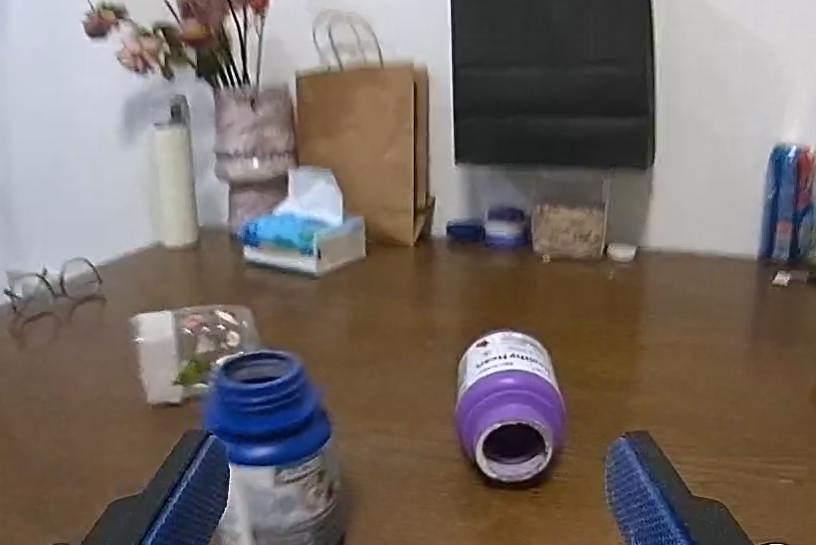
Operator: What's the actual width across the purple bottle seen at (x=511, y=408)?
Robot: approximately 0.062 metres
Operator: If you measured from the camera, would the upright blue bottle seen at (x=278, y=462) or the purple bottle seen at (x=511, y=408) be closer?
Robot: the upright blue bottle
